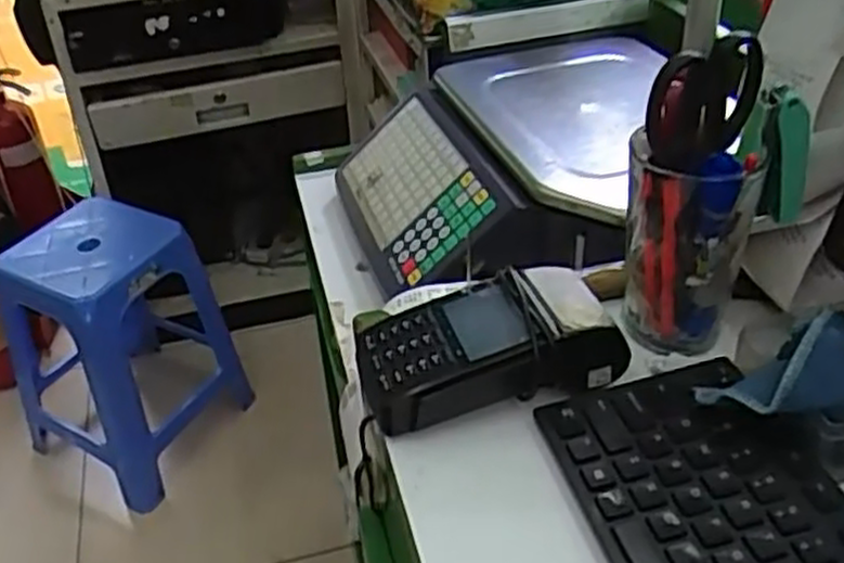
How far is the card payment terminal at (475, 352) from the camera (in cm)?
52.2
